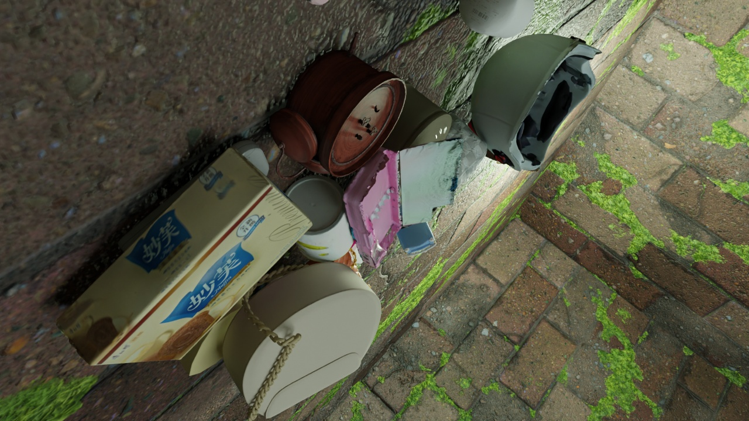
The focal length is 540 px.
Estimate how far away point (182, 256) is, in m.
0.481
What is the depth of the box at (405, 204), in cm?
70.0
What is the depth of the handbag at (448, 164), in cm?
90.7
